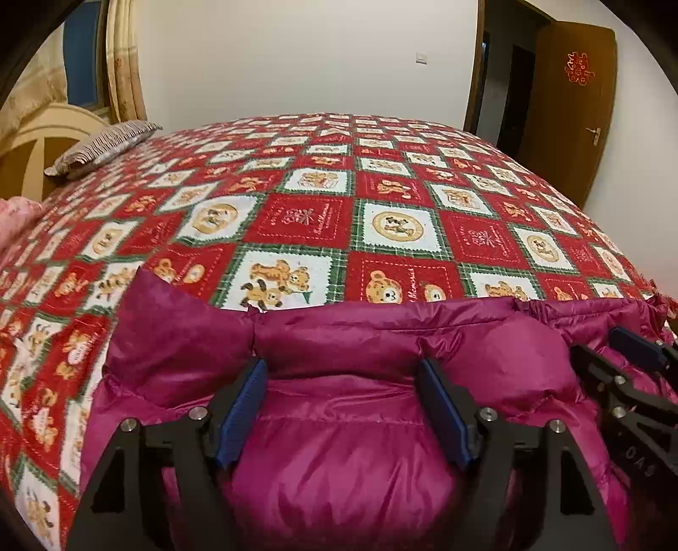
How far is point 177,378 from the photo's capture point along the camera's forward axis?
0.101m

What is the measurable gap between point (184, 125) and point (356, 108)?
1291mm

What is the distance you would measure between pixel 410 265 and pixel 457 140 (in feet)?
2.112

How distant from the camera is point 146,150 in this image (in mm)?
628

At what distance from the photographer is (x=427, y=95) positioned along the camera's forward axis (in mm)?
1437

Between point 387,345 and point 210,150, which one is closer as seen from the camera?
point 387,345

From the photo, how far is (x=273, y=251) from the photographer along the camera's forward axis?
0.198m

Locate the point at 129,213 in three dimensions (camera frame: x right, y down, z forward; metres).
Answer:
(-0.302, -0.111, 0.269)

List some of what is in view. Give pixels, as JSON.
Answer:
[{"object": "striped pillow", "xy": [106, 144]}, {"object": "magenta puffer jacket", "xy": [348, 428]}]

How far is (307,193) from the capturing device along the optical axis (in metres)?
0.276

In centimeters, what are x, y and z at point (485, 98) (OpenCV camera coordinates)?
(194.2, -258.7, 236.9)

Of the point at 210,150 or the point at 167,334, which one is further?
the point at 210,150

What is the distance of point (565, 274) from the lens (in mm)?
199

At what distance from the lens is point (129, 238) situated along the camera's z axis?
0.225 m

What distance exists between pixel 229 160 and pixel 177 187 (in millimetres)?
114

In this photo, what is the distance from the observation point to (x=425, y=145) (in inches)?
19.58

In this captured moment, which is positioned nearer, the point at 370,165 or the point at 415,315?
the point at 415,315

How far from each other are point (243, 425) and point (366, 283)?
122mm
